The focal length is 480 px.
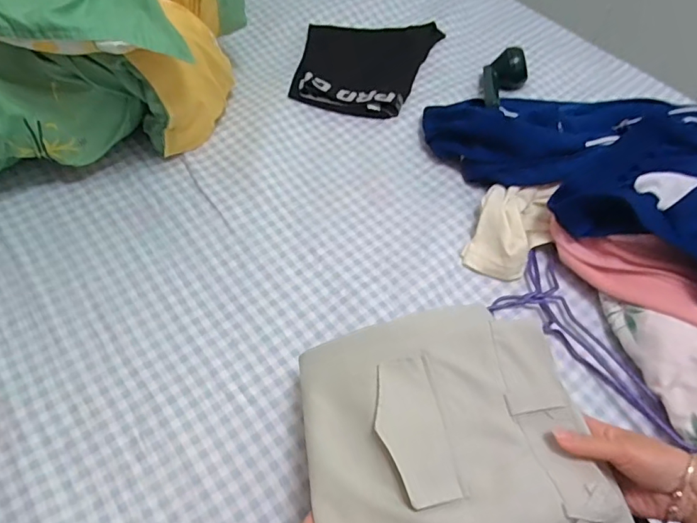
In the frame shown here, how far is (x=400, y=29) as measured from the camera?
3.191 feet

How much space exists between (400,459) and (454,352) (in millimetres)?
120

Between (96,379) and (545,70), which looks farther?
(545,70)

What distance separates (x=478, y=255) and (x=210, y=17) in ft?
1.844

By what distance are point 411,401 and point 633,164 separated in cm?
48.4

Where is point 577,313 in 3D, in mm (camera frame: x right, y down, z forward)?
(307, 71, 650)

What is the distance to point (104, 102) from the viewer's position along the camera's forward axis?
0.690 m

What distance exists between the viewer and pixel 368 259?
0.693 m

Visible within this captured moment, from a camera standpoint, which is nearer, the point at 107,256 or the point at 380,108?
the point at 107,256

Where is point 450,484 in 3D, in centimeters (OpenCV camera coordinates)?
(8.6, 18.9, 40.8)

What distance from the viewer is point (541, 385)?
462 millimetres

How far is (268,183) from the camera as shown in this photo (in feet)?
2.492

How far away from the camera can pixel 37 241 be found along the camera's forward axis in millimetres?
687

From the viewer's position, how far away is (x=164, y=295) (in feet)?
2.132

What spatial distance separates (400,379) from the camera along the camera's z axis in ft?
1.521

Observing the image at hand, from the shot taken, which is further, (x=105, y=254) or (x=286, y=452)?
(x=105, y=254)

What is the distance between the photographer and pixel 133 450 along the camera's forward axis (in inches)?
21.31

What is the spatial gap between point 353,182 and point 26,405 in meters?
0.532

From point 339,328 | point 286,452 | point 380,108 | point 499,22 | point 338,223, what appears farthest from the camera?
point 499,22

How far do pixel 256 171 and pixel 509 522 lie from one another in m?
0.586

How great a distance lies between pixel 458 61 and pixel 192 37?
512 millimetres

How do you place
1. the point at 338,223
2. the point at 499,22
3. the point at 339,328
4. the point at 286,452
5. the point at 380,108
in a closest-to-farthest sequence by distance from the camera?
the point at 286,452 < the point at 339,328 < the point at 338,223 < the point at 380,108 < the point at 499,22

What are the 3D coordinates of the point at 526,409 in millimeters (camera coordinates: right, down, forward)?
(165, 137, 449)
